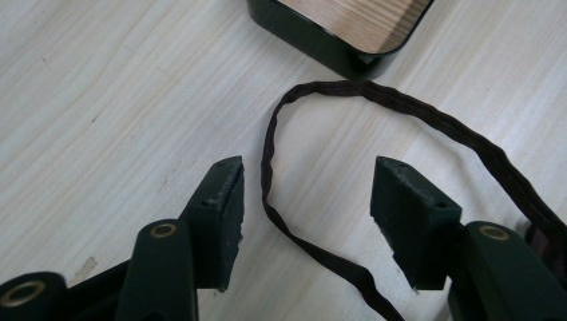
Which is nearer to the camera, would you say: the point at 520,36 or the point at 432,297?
The point at 432,297.
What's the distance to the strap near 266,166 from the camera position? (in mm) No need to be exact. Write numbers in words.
One hundred fifty-nine millimetres.
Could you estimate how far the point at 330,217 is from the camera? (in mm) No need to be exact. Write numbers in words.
One hundred fifty-six millimetres.
